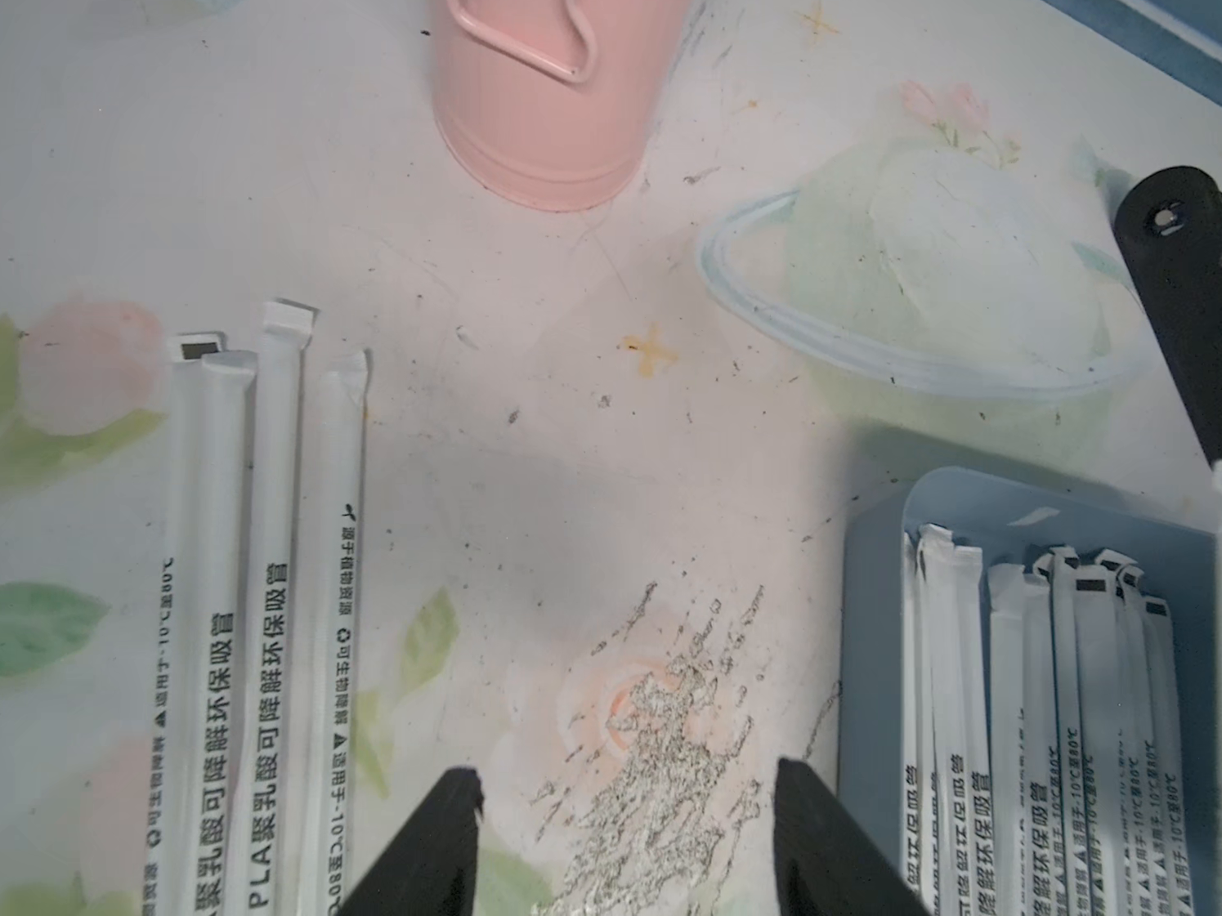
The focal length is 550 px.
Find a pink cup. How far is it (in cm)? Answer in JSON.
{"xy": [557, 15], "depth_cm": 15.4}
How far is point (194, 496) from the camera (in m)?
0.176
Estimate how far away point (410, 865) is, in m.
0.070
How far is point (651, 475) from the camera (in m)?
0.217
